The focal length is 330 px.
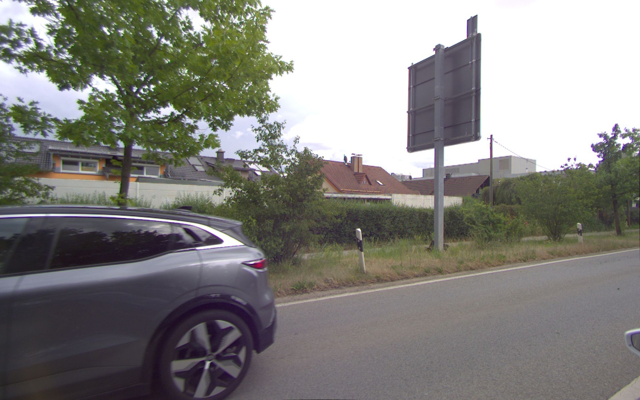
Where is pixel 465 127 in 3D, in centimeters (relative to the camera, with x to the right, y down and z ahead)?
(510, -258, 1168)

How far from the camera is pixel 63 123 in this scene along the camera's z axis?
5.35 metres

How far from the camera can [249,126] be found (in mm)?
7306

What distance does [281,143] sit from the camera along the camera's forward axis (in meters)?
8.46

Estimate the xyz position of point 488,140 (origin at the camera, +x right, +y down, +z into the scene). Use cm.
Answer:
(1119, -397, 2207)

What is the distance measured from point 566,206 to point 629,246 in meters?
2.67

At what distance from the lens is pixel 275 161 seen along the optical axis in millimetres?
7294

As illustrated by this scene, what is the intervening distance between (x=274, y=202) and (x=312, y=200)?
89.1 inches

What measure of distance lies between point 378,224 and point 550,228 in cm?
847

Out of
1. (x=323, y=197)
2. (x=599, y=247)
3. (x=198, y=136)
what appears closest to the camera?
(x=198, y=136)

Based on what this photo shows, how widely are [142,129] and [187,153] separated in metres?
0.98

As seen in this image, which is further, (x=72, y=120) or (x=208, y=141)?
(x=208, y=141)

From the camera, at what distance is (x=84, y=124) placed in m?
5.33

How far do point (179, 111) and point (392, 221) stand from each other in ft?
40.9

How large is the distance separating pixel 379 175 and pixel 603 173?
2826 centimetres

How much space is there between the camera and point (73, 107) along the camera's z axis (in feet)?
19.8

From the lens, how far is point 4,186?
5.74 meters

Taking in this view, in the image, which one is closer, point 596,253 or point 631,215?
point 596,253

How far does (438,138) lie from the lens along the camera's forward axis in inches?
473

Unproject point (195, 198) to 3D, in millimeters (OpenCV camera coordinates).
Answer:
(-4758, -158, 12274)

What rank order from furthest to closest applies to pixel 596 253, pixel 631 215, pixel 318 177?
pixel 631 215, pixel 596 253, pixel 318 177

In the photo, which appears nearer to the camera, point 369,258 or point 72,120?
point 72,120

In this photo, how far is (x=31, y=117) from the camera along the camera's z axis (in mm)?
5208
